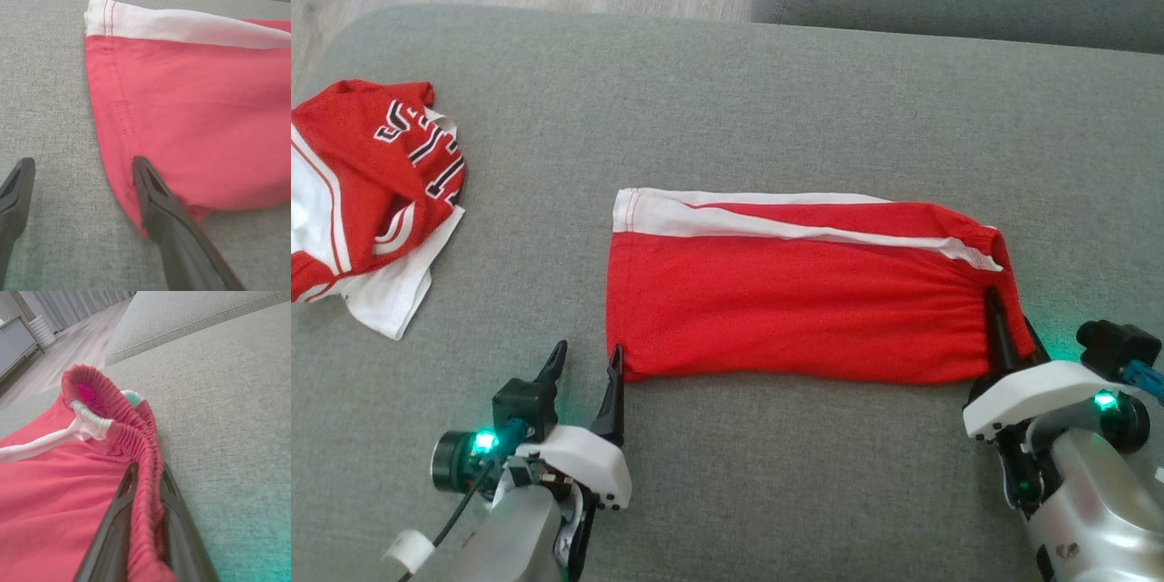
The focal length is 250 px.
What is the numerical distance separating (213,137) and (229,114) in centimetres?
1.9

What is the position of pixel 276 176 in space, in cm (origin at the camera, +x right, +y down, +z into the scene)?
(5.4, 1.3, 12.0)

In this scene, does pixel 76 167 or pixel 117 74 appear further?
pixel 117 74

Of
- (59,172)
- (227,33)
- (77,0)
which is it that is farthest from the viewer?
(77,0)

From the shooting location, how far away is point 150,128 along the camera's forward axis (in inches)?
5.00

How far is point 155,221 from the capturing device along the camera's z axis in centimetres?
8.4

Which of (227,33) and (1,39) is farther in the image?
(227,33)

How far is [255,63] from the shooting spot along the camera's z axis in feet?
0.56

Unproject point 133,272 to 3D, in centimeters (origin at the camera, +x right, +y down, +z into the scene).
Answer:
(-0.4, 4.7, 9.2)

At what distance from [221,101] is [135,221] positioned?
0.267 feet

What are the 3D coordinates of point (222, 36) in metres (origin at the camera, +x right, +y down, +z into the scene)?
(0.051, -0.074, 0.184)

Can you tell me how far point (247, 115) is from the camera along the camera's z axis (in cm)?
14.5

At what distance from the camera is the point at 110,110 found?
5.13 inches

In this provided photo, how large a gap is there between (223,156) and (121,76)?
7.0cm

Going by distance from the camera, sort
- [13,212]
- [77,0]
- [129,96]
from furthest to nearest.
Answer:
[77,0] → [129,96] → [13,212]

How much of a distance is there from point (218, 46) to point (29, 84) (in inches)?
5.09

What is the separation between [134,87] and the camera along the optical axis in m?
0.14

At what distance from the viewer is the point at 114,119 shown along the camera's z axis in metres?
0.13

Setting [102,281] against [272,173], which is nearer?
[102,281]

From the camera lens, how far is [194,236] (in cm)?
7.5

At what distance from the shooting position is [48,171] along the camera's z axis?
10.5cm

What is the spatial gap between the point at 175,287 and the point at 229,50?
16.0 centimetres

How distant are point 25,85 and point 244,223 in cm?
13.0
